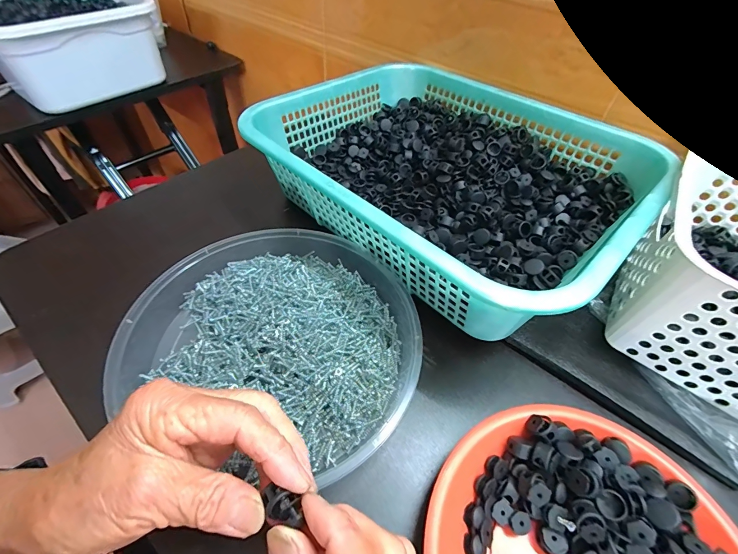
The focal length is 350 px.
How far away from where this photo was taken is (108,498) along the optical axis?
146 mm

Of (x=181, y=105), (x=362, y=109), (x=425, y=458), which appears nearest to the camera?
(x=425, y=458)

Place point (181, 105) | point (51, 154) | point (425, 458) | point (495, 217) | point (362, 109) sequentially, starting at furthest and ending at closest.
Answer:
point (51, 154)
point (181, 105)
point (362, 109)
point (495, 217)
point (425, 458)

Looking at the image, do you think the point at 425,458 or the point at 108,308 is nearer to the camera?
the point at 425,458

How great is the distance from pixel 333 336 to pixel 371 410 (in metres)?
0.066

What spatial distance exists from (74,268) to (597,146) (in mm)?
562

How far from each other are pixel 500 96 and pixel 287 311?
375mm

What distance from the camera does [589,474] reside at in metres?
0.219

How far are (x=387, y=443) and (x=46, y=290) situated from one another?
0.346 metres

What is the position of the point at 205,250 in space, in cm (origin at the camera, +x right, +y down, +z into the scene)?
(-15.8, -2.6, 33.5)

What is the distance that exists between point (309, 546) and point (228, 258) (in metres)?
0.261

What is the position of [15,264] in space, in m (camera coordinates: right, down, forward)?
(-0.353, -0.012, 0.346)

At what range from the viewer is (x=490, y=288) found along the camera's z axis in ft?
0.737

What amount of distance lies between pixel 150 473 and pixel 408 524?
0.168m

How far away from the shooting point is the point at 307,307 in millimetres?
298

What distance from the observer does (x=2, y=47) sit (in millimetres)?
482

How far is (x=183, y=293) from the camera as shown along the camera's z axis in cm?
32.3

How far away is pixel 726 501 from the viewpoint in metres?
0.250

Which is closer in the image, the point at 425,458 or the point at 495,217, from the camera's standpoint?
the point at 425,458

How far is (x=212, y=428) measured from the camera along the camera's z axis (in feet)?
0.525

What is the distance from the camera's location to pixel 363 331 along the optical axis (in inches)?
11.99

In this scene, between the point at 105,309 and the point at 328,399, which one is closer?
the point at 328,399

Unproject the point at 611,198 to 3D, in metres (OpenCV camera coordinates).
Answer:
(0.243, -0.078, 0.348)
